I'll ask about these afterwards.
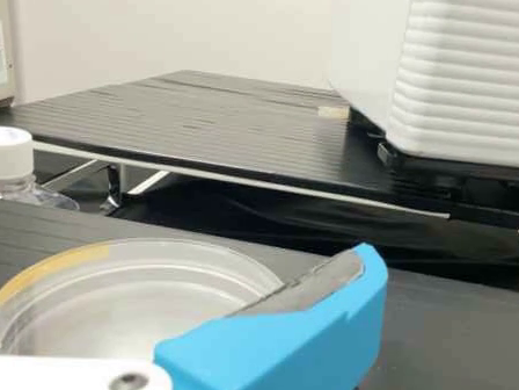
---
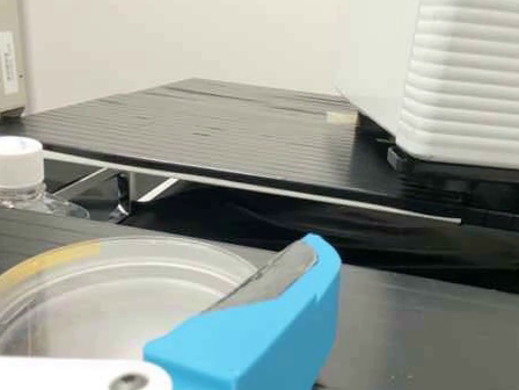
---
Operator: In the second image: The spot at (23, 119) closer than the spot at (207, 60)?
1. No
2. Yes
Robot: 2
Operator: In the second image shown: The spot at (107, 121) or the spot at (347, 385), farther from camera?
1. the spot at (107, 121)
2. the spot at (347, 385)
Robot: 1
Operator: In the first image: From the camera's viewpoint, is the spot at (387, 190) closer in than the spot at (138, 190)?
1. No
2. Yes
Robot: 2
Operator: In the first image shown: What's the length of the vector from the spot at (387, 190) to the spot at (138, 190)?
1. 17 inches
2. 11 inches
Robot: 1
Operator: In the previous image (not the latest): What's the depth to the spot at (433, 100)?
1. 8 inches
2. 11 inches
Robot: 2
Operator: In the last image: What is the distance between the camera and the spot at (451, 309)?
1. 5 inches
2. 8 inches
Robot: 2
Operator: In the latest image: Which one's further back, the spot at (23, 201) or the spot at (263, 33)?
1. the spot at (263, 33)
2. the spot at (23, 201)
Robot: 1
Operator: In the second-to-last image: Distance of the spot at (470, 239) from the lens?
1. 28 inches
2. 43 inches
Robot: 1
